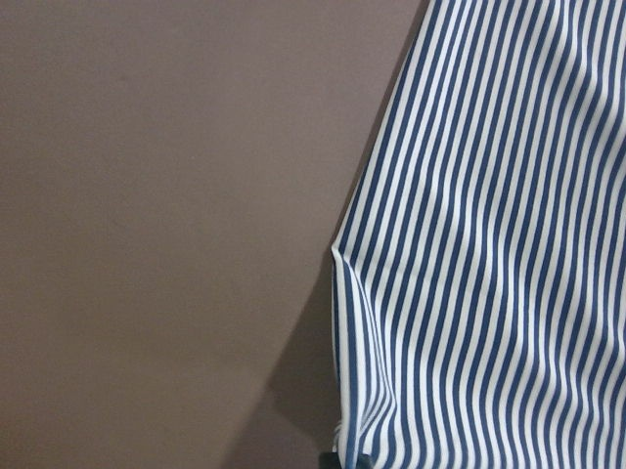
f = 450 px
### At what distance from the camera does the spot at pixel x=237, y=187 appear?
209 mm

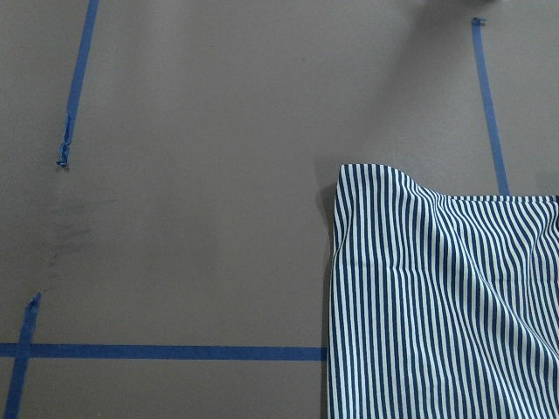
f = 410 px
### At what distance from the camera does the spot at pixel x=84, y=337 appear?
307 mm

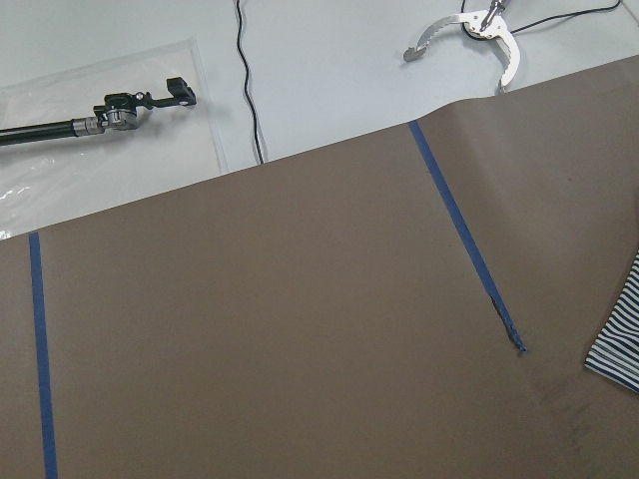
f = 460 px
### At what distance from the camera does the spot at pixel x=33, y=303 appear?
438 mm

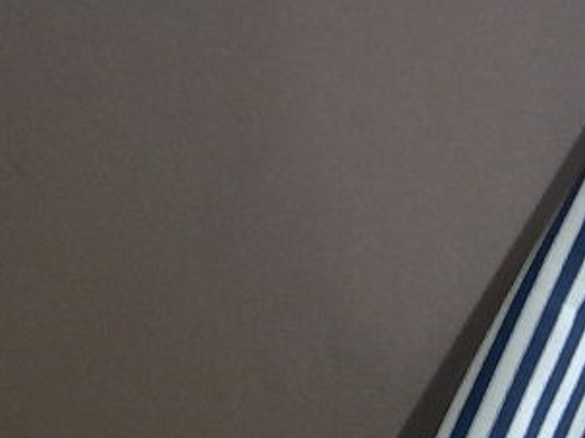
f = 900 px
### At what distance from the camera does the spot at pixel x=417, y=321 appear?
170 mm

